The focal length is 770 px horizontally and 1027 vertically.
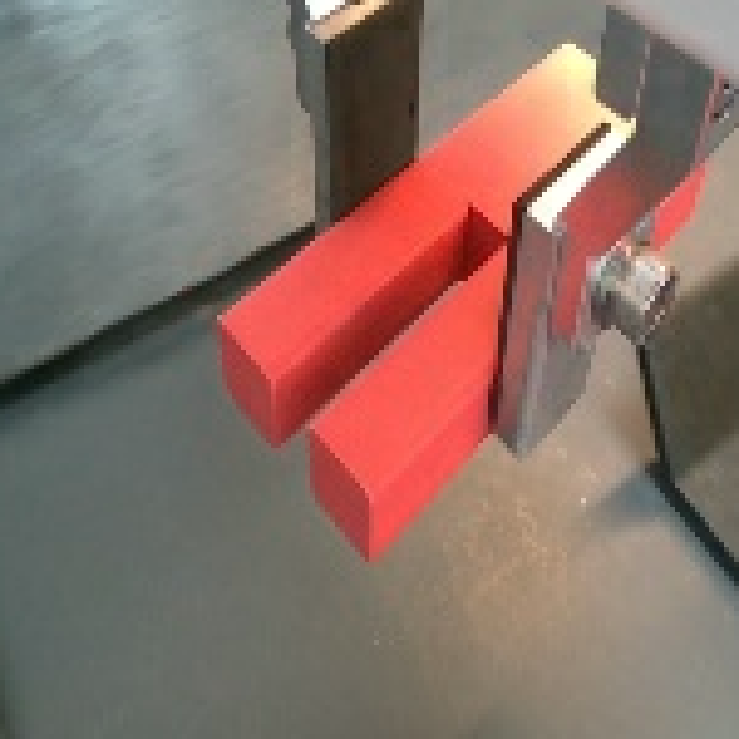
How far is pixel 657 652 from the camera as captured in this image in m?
0.22

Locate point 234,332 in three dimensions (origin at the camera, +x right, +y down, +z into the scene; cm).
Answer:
(-2.3, -0.5, 13.7)

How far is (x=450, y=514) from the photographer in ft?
0.82

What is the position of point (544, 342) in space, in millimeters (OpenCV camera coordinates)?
(27, -3, 121)

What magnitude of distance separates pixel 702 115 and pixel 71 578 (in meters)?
0.21

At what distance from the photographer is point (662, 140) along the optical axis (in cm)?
11.1

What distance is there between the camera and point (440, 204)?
0.16 meters

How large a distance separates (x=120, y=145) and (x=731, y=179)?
259mm

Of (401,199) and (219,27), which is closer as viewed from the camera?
(401,199)

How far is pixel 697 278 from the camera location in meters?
0.31

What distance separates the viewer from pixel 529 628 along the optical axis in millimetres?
228

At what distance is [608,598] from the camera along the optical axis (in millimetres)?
233

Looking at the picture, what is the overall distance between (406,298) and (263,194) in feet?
0.56

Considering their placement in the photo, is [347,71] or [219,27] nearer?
[347,71]

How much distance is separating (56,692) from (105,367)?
0.10 meters

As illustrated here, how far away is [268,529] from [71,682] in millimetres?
68

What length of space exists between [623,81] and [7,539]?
21.7 cm

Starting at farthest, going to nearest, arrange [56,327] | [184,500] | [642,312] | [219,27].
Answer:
[219,27]
[56,327]
[184,500]
[642,312]

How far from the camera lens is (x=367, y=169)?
0.509 ft

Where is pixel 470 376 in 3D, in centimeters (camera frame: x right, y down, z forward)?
(1.7, 0.1, 13.3)

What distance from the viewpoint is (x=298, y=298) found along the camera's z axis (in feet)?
0.46

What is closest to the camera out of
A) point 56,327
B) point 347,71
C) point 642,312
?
point 642,312

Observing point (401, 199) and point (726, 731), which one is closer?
point (401, 199)
